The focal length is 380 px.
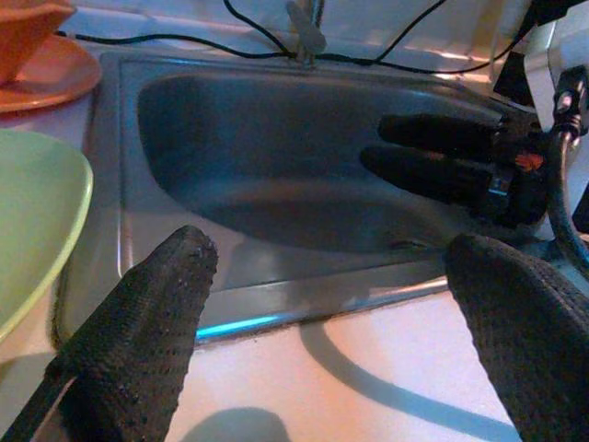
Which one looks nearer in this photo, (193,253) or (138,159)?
(193,253)

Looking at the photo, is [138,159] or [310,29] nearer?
[138,159]

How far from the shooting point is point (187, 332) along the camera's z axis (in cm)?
8.1

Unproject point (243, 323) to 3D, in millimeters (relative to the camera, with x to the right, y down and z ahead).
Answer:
(-18, 36, 131)

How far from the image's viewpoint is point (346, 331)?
0.450ft

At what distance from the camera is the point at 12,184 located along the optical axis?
0.159 metres

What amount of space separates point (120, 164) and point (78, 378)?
184 mm

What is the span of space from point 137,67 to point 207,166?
135 mm

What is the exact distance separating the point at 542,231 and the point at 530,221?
0.041ft

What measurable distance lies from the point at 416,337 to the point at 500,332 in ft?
0.217

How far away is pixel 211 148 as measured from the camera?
457 millimetres

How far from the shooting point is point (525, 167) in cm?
18.5

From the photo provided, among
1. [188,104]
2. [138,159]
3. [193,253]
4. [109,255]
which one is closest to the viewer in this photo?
[193,253]

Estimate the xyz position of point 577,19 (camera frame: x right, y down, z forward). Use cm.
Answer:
(12.4, -8.8, 16.1)

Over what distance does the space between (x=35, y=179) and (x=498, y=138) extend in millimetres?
234

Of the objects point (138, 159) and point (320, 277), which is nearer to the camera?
point (320, 277)

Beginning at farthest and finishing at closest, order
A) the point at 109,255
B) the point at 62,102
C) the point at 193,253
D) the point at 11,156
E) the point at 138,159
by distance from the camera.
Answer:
the point at 62,102 → the point at 138,159 → the point at 11,156 → the point at 109,255 → the point at 193,253

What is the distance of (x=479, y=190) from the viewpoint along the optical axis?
19.8 centimetres

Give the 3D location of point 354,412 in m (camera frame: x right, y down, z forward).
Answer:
(0.018, 0.058, 0.113)

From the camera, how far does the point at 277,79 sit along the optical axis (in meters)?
0.467

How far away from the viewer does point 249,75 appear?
0.451m

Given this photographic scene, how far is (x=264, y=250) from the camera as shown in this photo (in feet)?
0.552
